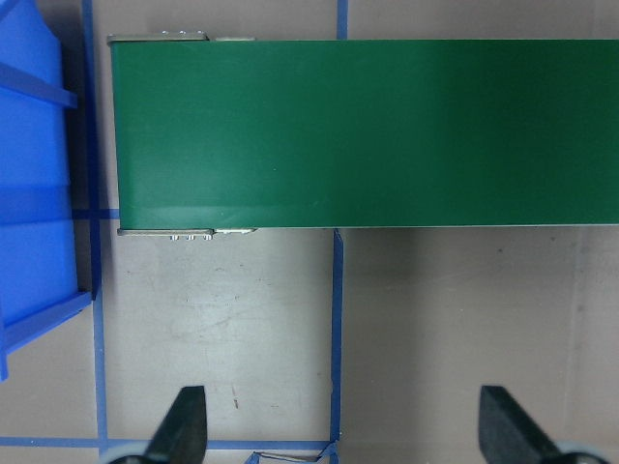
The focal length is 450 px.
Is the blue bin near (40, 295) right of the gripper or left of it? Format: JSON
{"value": "left"}
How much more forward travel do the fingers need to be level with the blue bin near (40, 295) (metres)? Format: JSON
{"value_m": 0.217}
